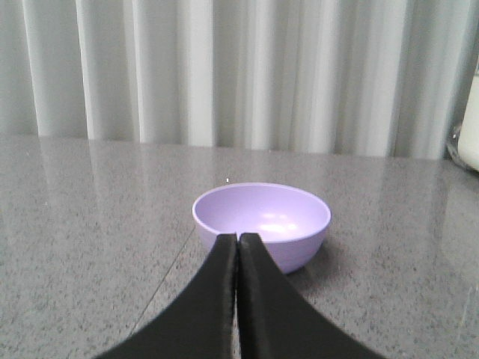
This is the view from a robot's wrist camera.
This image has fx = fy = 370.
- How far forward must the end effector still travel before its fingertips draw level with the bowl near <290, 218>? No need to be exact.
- 26cm
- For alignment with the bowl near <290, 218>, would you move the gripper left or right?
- right
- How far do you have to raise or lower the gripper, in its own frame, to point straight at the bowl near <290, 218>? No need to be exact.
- down 13cm
